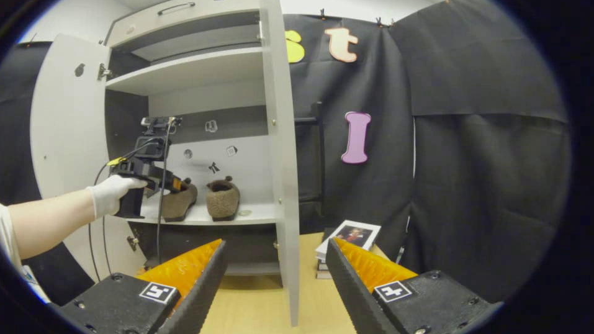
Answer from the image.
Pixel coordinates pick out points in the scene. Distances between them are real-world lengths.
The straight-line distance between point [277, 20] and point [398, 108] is 108.6 cm.
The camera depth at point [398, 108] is 101.8 cm.
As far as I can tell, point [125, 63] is 37.6 cm from the camera.
